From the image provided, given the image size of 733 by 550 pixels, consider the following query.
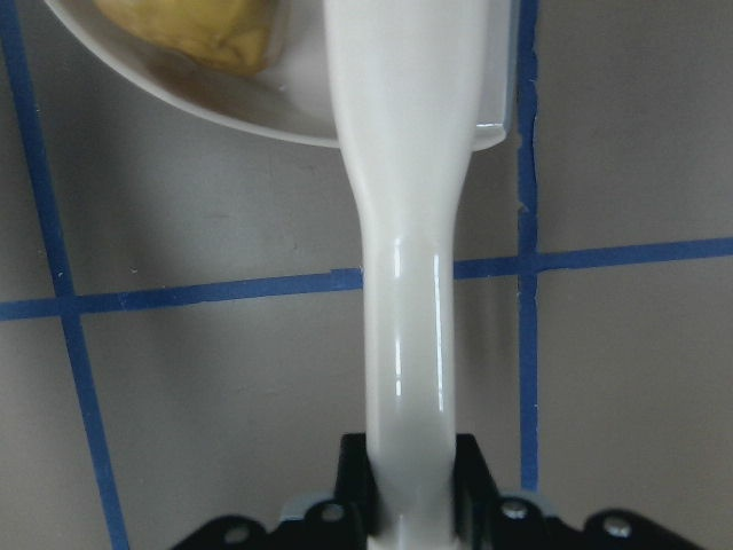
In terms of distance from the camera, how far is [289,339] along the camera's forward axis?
11.10 inches

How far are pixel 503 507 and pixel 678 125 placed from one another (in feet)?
0.752

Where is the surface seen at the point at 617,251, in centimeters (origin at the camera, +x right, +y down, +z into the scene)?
(12.7, -1.0, 27.6)

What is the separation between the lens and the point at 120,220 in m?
0.264

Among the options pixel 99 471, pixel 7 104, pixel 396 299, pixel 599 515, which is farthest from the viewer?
pixel 99 471

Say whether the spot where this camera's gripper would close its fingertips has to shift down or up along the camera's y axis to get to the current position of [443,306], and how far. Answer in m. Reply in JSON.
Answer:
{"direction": "up", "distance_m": 0.051}

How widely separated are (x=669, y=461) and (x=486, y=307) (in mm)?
145

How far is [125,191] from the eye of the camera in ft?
0.856

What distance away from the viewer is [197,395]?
0.944ft

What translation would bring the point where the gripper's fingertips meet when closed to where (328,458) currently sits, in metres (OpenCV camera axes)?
(-0.036, 0.046, 0.139)

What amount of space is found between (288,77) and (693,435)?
0.963ft

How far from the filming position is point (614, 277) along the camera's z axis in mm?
279

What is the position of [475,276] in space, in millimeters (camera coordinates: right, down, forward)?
(54, 3, 277)

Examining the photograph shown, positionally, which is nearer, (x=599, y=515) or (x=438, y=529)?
(x=599, y=515)

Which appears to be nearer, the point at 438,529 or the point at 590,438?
the point at 438,529

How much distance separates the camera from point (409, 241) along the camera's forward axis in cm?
14.0

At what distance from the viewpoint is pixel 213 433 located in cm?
29.3

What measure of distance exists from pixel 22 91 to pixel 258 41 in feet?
0.416

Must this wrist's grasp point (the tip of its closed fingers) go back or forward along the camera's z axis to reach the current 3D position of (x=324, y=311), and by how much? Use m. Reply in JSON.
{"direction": "forward", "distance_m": 0.119}

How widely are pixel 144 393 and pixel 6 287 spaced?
0.089m

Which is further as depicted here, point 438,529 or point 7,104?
point 7,104

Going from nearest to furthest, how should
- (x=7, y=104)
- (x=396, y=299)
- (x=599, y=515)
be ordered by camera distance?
(x=599, y=515), (x=396, y=299), (x=7, y=104)

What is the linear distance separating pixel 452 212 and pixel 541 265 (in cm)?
14.7

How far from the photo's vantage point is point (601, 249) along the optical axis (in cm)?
27.6

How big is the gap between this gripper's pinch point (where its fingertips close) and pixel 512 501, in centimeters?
4.9

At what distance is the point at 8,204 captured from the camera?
26.1 centimetres

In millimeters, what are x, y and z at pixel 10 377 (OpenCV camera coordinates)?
(-195, 57, 284)
